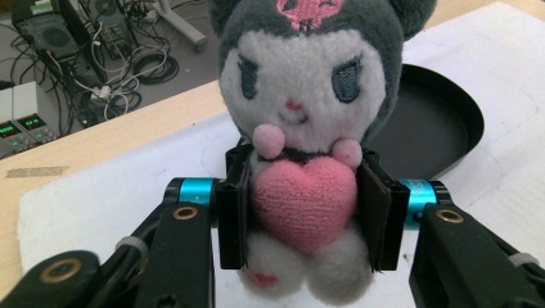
Question: Taking the camera as the origin, where is the small plush doll? Express it as x, y, z in cm along x right, y down, z forward.
Answer: [0.8, -2.2, 6.0]

Question: What is the position of the pink heart expressed in the camera frame? Axes: x right, y down, z forward. Answer in cm.
Answer: [0.8, 1.0, 7.0]

